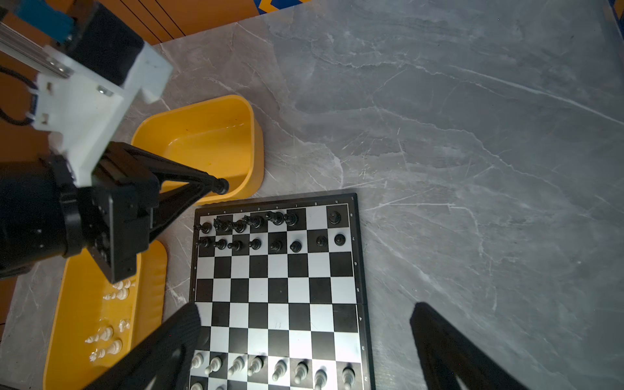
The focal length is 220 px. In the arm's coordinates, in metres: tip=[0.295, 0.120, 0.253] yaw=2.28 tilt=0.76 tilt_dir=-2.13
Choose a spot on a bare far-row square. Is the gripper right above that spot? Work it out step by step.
Bare far-row square: at (315, 218)
Going straight down, the gripper lands at: (346, 268)
Gap right in the image ≈ -0.042 m
Gap up in the image ≈ 0.068 m
Image right, in the arm's axes = (cos(yaw), sin(yaw)) = (cos(2.28), sin(2.28)) = (-0.651, 0.759)
Image up, in the arm's axes = (-sin(yaw), cos(yaw)) = (-0.759, -0.651)
Move = gap right · image right + gap up · image up = -0.042 · (-0.651, 0.759) + 0.068 · (-0.759, -0.651) = (-0.024, -0.076) m
Goal = tip + move = (0.295, 0.120) + (-0.024, -0.076) = (0.271, 0.044) m
Distance to move = √((-0.024)² + (-0.076)²) = 0.080 m
Lined up (within 0.02 m)? 0.080 ≥ 0.02, so no
